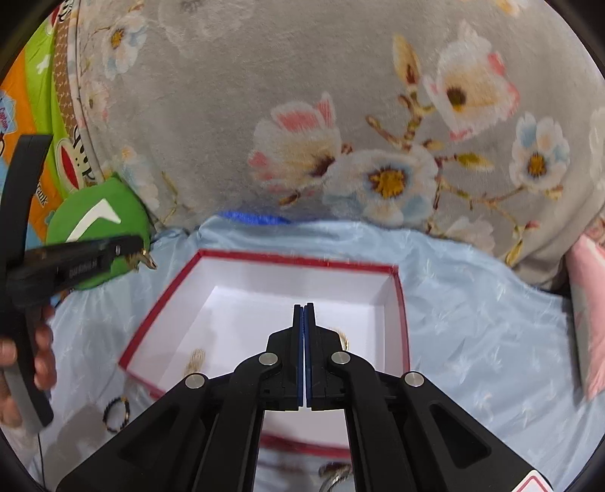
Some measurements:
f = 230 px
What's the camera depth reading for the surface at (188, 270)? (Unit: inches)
around 13.8 in
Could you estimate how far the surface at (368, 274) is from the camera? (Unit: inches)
around 13.2 in
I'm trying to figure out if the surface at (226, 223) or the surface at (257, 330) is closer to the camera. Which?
the surface at (257, 330)
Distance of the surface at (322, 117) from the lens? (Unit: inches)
around 12.6 in
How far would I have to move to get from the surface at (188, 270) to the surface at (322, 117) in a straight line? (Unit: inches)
around 12.8 in
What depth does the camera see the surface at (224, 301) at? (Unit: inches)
around 15.7 in
